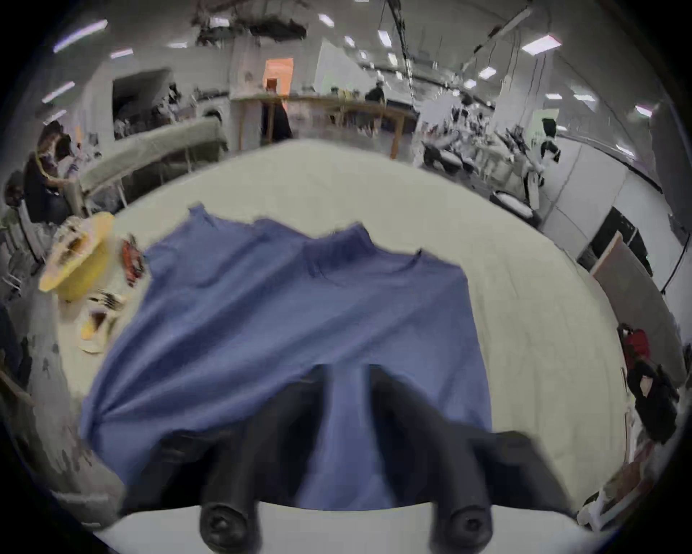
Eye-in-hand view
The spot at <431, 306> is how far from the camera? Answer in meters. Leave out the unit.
0.224
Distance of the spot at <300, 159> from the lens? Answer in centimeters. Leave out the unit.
61.0
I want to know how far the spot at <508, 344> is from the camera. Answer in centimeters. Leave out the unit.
21.9
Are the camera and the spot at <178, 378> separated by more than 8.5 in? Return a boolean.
False
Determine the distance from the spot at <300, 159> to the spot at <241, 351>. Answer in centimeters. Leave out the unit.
65.0
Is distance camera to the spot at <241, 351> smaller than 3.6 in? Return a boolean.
False
